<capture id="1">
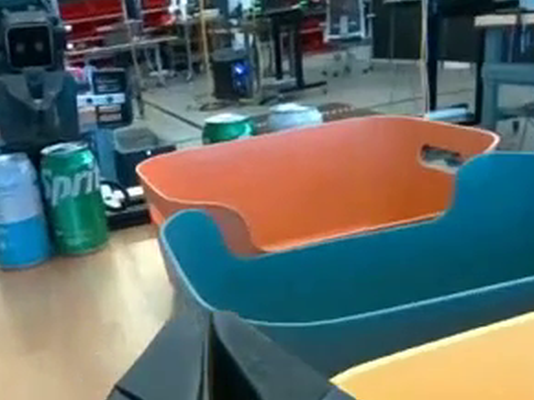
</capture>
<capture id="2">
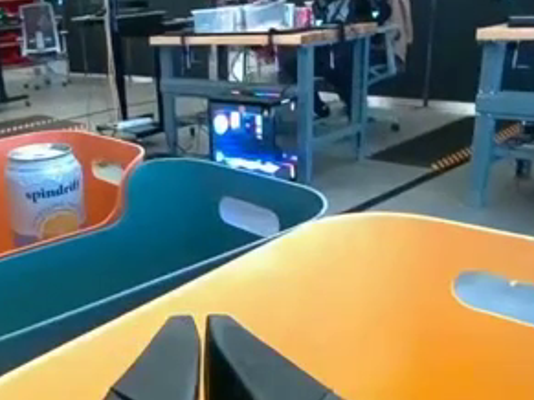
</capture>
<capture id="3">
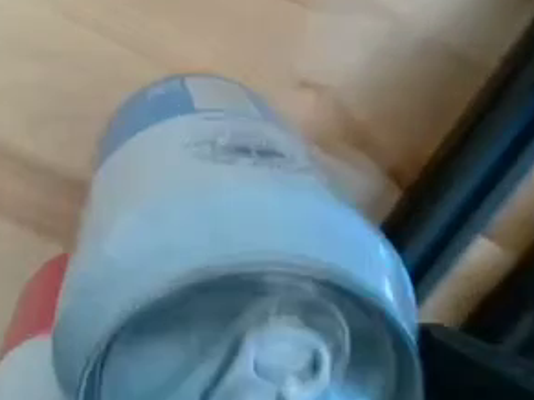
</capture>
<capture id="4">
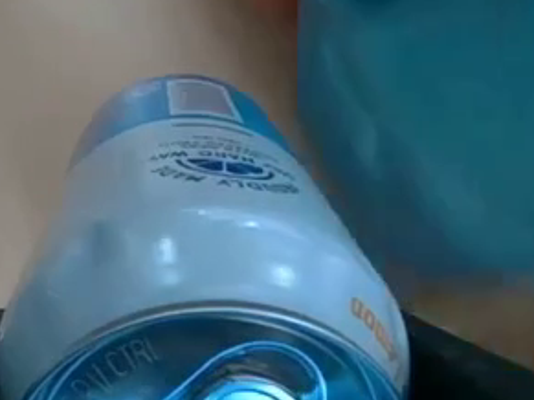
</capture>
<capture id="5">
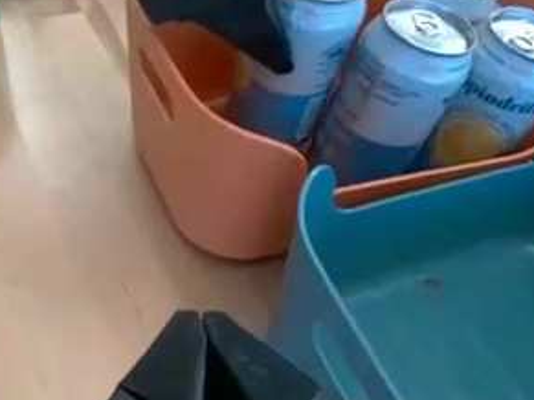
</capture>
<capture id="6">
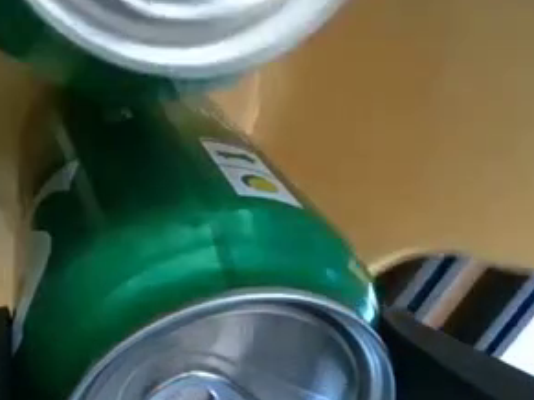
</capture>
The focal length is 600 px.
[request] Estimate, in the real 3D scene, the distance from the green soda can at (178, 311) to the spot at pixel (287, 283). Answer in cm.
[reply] That's roughly 1.6 centimetres.
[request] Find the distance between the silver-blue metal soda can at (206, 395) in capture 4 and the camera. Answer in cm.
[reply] Roughly 8.0 centimetres from the viewpoint.
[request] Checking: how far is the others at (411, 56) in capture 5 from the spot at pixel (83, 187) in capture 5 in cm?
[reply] Close to 21.4 centimetres.
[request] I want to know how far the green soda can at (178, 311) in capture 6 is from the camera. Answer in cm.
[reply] It's roughly 8.1 centimetres from the lens.
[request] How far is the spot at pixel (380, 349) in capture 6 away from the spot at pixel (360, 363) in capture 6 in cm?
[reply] My estimate is 0.5 centimetres.
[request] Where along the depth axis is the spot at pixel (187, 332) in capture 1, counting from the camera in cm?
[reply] The camera is 9.5 centimetres from the spot at pixel (187, 332) in capture 1.
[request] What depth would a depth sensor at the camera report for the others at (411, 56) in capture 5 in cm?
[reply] About 35.9 centimetres.
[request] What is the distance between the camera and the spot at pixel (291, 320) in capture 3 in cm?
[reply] The camera is 9.6 centimetres from the spot at pixel (291, 320) in capture 3.
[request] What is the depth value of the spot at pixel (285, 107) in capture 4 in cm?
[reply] 34.7 centimetres or so.
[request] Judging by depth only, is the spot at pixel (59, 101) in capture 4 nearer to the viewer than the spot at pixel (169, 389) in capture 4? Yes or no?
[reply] no
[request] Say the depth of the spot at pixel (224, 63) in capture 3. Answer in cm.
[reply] Maybe 20.1 centimetres.
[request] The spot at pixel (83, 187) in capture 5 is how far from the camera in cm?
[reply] It's about 39.0 centimetres away.
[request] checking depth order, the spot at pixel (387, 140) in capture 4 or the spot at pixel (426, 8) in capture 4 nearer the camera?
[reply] The closer one is the spot at pixel (387, 140) in capture 4.
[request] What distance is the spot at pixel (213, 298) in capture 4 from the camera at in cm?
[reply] It's 7.6 centimetres away.
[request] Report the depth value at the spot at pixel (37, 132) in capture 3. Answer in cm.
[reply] Its depth is about 19.7 centimetres.
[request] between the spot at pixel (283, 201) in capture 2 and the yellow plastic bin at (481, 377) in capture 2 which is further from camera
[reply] the spot at pixel (283, 201) in capture 2
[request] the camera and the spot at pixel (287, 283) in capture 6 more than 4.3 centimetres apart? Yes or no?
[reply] yes
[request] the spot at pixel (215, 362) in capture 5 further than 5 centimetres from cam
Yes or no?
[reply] yes
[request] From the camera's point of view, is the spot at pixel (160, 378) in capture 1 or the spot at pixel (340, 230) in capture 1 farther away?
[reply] Probably the spot at pixel (340, 230) in capture 1.
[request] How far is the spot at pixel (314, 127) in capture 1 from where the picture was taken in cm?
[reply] Estimated at 59.8 centimetres.
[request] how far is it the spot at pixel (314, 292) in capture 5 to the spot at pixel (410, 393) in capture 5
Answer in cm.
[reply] I'd say 13.2 centimetres.
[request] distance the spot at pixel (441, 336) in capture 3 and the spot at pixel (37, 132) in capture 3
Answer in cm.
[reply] About 14.7 centimetres, straight-line.
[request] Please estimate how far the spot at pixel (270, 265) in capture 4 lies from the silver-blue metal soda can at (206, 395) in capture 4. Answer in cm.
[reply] That's roughly 2.0 centimetres.
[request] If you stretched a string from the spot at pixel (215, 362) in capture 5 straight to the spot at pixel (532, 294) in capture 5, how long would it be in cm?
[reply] roughly 38.9 centimetres
